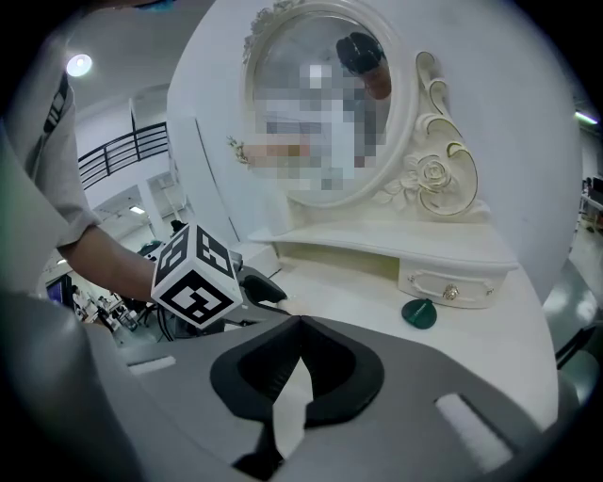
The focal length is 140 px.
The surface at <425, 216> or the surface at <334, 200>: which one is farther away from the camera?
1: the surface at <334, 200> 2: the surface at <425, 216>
1

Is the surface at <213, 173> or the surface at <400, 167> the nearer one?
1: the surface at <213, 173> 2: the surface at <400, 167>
2

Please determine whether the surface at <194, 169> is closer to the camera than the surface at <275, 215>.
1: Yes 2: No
2

